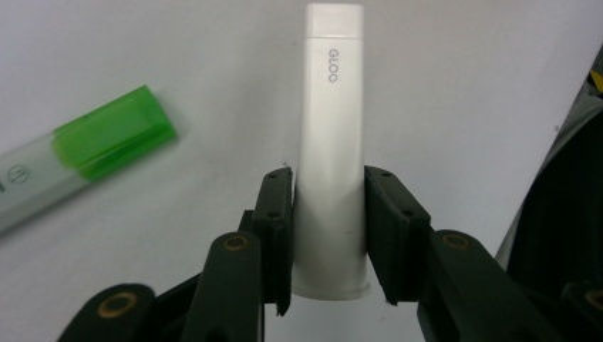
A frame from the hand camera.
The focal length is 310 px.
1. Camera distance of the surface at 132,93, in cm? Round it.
13 centimetres
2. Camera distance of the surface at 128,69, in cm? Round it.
14 centimetres
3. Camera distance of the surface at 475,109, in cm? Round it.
16 centimetres
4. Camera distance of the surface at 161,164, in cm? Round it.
14 centimetres
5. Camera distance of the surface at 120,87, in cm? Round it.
14 centimetres
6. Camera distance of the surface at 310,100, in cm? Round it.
8 centimetres
